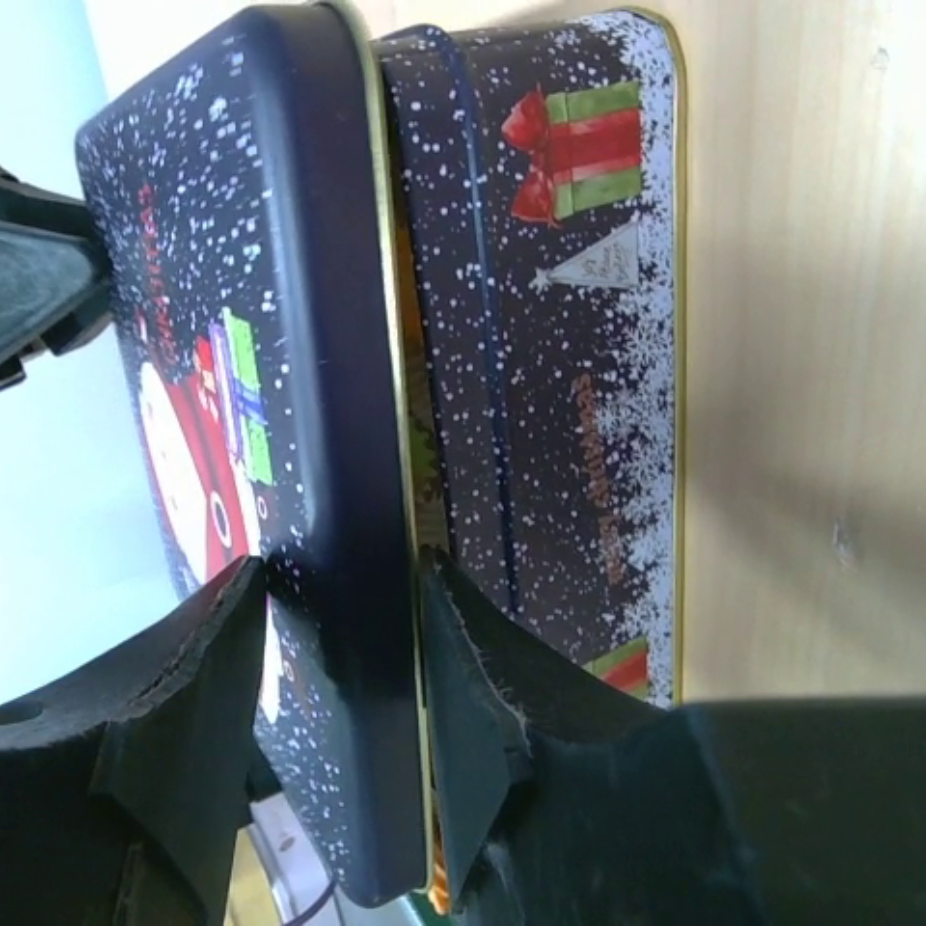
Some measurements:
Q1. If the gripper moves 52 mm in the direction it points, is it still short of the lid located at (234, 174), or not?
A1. no

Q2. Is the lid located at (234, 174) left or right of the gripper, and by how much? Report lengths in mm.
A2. I need to move sideways to line up with the lid located at (234, 174), and the move is 15 mm left.

